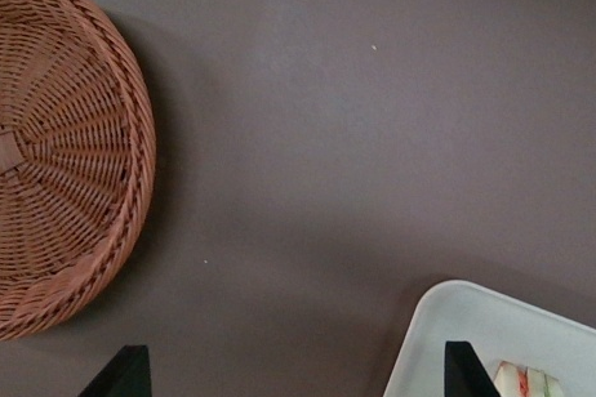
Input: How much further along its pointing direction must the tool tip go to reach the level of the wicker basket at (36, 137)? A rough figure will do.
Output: 0.26 meters
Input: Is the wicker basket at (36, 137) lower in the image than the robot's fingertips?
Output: no
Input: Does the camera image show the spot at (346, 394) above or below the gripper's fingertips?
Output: below
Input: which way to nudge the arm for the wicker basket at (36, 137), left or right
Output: left
